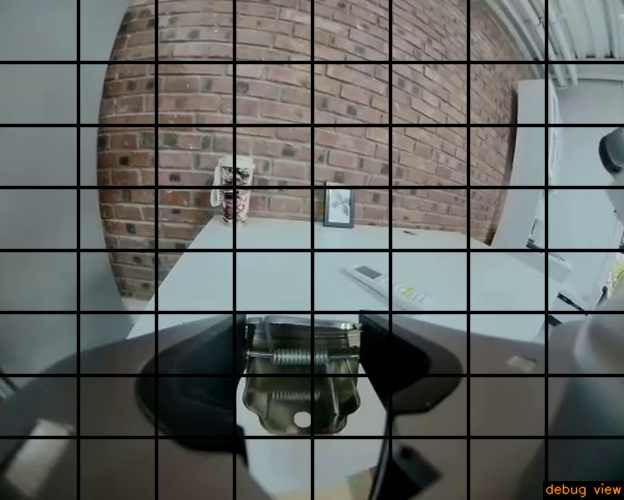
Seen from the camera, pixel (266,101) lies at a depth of 44 cm.
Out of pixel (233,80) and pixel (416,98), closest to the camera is pixel (233,80).
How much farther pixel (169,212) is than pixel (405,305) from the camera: 23 cm.
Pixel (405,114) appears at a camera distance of 57 cm.
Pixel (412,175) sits 70 cm from the camera.
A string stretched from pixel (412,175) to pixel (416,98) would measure 32 cm.
